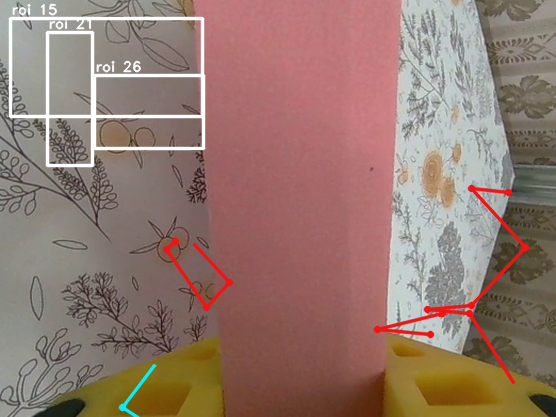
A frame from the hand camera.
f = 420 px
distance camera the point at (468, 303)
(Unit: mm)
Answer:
448 mm
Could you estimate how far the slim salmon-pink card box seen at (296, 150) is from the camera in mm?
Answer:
59 mm
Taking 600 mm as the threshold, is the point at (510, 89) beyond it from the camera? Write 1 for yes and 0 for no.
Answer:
0
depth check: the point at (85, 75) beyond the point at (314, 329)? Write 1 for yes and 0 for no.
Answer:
1
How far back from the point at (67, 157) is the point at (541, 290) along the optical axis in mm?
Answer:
365 mm
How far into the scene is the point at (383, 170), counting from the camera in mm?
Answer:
61 mm
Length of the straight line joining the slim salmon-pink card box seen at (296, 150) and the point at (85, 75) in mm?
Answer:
106 mm
